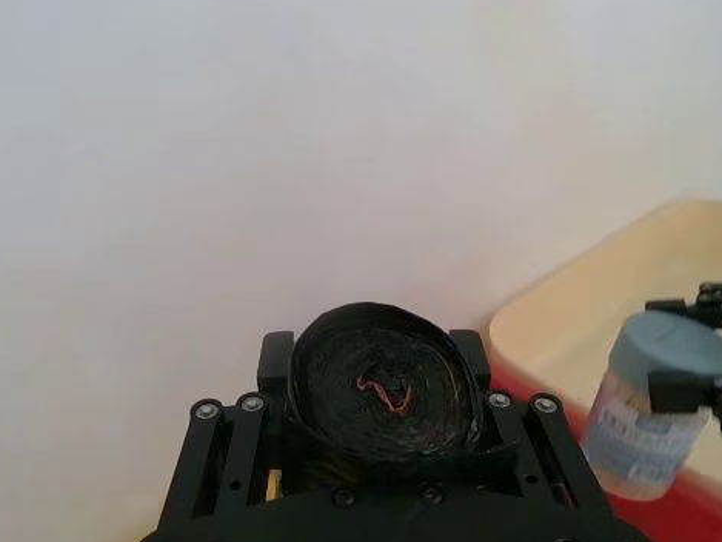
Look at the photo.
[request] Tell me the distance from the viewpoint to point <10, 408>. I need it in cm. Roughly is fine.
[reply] 28 centimetres.
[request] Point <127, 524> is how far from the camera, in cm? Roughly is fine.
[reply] 34 centimetres.
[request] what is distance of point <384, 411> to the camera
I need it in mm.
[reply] 146 millimetres.
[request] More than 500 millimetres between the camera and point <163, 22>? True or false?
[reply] False.
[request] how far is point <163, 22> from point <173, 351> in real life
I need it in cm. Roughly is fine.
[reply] 16 centimetres.
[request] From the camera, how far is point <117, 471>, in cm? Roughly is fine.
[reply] 32 centimetres.
